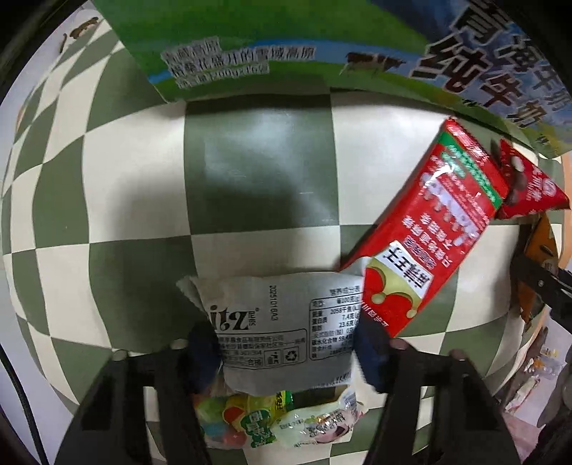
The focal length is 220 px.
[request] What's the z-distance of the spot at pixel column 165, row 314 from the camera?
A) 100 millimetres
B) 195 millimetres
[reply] A) 100 millimetres
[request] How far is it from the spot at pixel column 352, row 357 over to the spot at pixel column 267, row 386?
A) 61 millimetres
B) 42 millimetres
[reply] B) 42 millimetres
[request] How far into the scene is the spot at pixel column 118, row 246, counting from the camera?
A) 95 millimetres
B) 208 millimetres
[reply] A) 95 millimetres
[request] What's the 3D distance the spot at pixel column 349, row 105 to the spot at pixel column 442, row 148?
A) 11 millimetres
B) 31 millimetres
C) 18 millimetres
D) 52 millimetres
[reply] D) 52 millimetres
